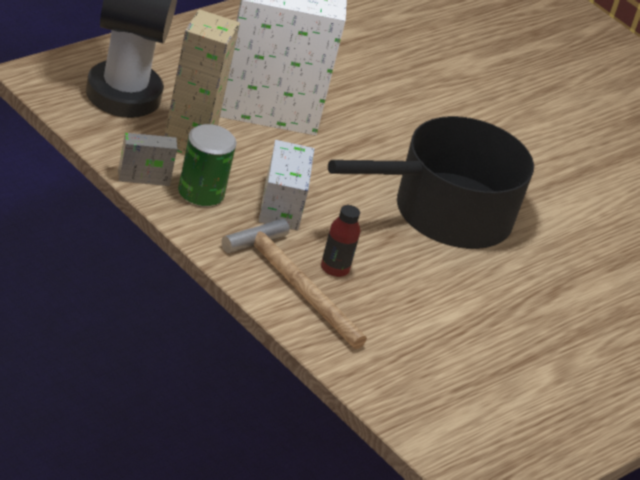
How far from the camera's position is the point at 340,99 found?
3506 mm

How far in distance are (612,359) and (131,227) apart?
1.401 metres

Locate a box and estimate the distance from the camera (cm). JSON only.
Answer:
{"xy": [147, 159], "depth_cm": 317.9}

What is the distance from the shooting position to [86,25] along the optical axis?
4.771 metres

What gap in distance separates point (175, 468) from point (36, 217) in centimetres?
73.1

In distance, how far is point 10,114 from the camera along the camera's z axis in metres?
4.440

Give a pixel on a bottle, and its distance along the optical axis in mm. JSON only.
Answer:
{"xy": [342, 242], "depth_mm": 3086}

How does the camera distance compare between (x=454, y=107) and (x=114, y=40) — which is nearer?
(x=114, y=40)

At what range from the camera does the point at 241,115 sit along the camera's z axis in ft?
11.114

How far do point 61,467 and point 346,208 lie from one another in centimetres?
87.9

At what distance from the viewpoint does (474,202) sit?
3.189m

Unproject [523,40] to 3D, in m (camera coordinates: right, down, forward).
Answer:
(0.373, -0.365, 3.782)

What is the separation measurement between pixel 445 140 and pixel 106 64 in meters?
0.562

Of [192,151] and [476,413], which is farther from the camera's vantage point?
[192,151]

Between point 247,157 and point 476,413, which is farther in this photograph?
point 247,157

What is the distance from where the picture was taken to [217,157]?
313.2 centimetres

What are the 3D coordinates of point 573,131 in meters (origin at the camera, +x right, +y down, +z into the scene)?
(0.439, -0.188, 3.578)

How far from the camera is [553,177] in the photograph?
345.5cm

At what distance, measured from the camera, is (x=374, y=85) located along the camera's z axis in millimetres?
3562
